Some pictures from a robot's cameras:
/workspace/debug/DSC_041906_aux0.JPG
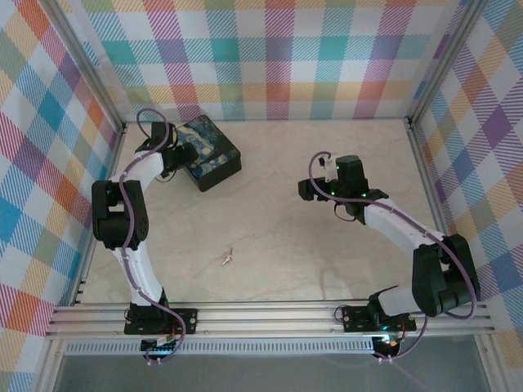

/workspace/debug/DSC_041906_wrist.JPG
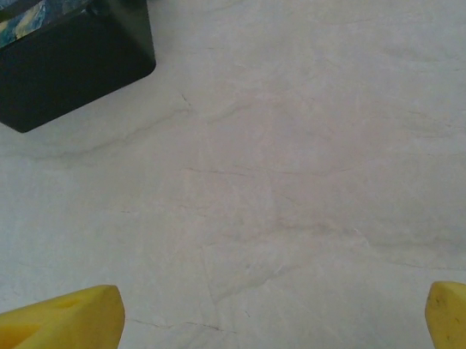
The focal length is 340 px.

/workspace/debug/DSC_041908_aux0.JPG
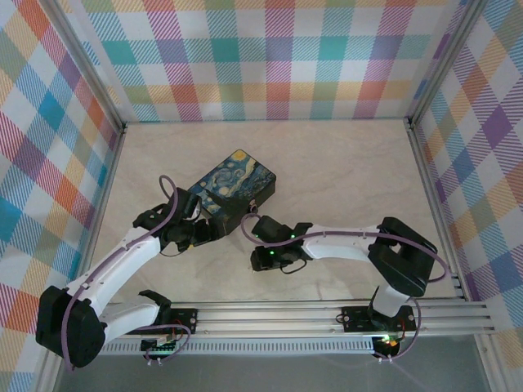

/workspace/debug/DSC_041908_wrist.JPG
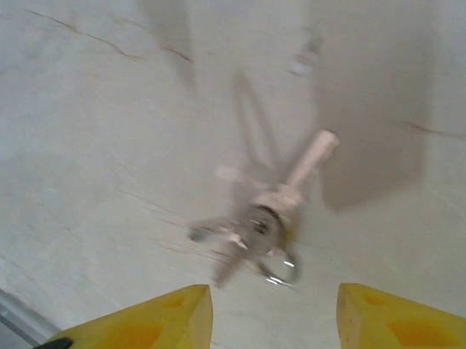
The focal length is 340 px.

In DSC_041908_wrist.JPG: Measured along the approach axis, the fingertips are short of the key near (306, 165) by 2 cm.
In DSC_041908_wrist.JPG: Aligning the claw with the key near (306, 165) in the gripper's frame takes 1 cm right and 3 cm up.
